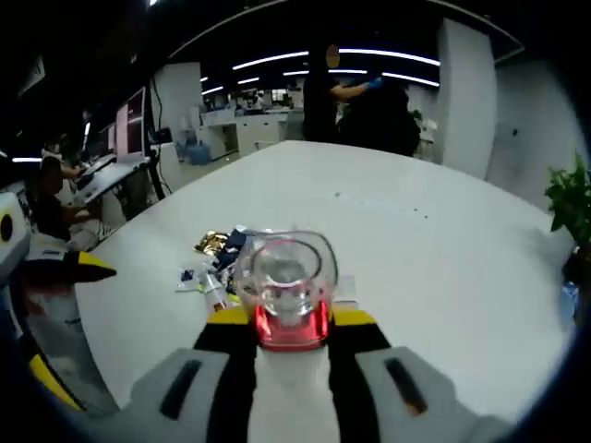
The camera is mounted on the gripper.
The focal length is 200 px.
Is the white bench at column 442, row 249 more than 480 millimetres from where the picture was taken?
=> no
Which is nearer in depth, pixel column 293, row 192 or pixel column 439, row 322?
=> pixel column 439, row 322
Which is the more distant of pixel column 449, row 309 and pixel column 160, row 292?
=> pixel column 160, row 292
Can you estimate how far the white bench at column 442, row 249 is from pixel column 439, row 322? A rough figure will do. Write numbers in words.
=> one hundred sixty-two millimetres
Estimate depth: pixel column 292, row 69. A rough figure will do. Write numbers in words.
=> four thousand one hundred four millimetres
